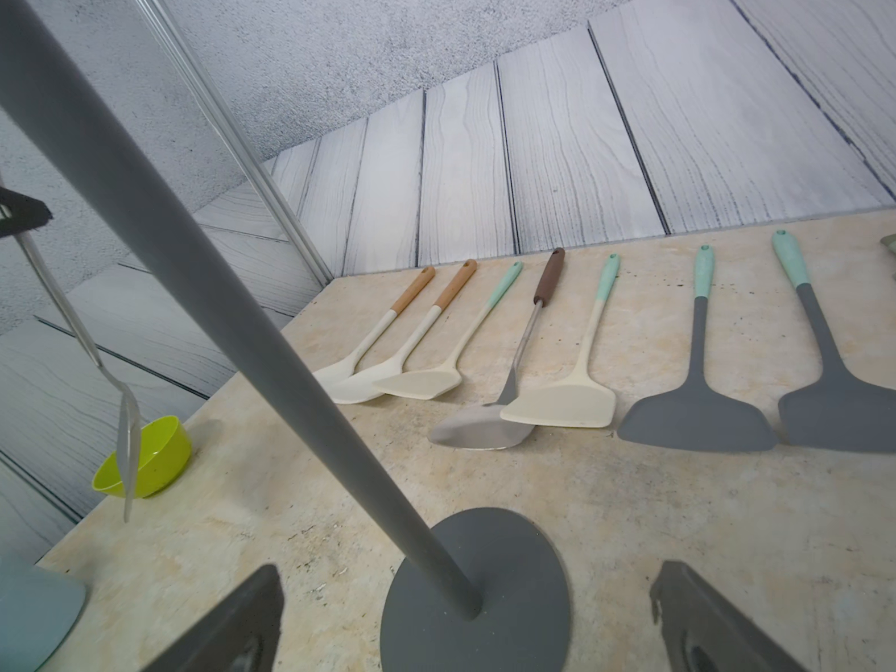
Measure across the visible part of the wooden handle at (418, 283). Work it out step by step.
Actual span ~ 10.2 cm
Endpoints: (393, 311), (433, 267)
Span in pixels = sqrt((433 - 393)**2 + (311 - 267)**2) = 59 px
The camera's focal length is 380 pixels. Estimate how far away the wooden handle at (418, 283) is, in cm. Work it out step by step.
Depth = focal length * actual span / span in pixels = 380 * 10.2 / 59 = 65.7 cm
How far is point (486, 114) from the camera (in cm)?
55.4
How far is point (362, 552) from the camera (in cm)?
32.4
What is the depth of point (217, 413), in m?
0.58
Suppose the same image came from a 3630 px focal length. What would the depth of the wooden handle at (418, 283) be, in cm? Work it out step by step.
Depth = focal length * actual span / span in pixels = 3630 * 10.2 / 59 = 627.6 cm
